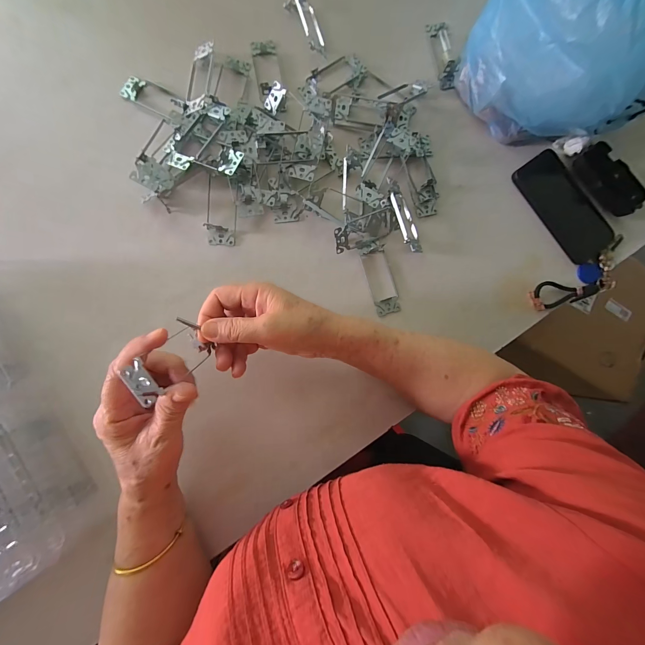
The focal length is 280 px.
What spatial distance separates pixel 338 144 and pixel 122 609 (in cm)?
57.1

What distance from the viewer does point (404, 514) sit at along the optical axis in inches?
8.53

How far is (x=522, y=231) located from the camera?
411 millimetres

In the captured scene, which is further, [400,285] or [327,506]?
[400,285]

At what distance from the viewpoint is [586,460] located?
198mm

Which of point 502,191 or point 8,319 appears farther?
point 502,191

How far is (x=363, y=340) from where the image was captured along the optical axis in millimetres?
289

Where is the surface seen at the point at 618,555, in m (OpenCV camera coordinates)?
(0.147, 0.116, 0.142)

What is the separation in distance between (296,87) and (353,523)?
1.713 ft

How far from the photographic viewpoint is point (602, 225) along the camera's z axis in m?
0.414

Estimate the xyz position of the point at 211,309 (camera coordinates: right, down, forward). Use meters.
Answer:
(-0.109, -0.013, 0.278)

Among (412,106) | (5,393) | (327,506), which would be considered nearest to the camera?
(327,506)

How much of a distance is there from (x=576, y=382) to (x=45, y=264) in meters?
1.225

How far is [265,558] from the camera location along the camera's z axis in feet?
0.757

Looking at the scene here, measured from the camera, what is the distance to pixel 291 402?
0.366 m

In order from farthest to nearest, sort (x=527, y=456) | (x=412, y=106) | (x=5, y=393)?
1. (x=412, y=106)
2. (x=5, y=393)
3. (x=527, y=456)

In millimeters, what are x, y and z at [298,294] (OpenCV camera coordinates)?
(-32, -38, 386)

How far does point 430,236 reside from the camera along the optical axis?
397mm

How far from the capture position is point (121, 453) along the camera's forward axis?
0.235m

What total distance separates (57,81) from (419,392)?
59.0 cm

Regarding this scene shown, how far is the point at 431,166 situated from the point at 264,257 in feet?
0.896

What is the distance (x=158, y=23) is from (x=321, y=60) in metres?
0.221

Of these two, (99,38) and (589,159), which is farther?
(589,159)
